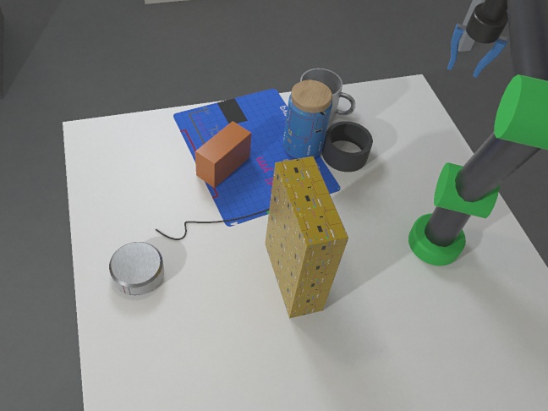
measured depth of the block at pixel [222, 154]:
97 cm
farther object (the box at pixel [304, 236] | the point at [298, 119]):
The point at [298, 119]
the jar at pixel [307, 119] depth (from camera):
97 cm
camera range to the can at pixel [136, 268]:
85 cm
the point at [190, 339] distance from lens:
83 cm
depth at the point at [444, 178]:
84 cm
the box at pixel [304, 236] ↔ the point at [7, 167] distance:
159 cm
nearest to cam (the point at [433, 234]|the point at [312, 195]):
The point at [312, 195]
